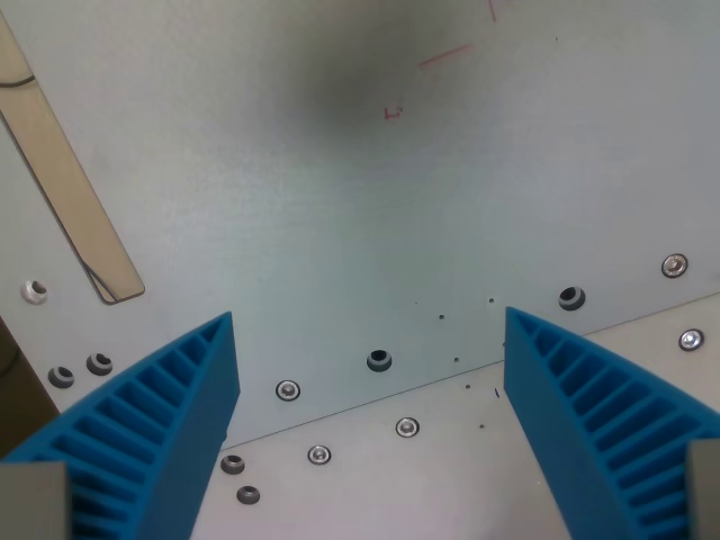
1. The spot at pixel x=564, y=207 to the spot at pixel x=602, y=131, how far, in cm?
~4.1 cm
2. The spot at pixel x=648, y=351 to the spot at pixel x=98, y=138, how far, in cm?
~31.1 cm
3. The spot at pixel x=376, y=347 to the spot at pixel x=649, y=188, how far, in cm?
~16.5 cm
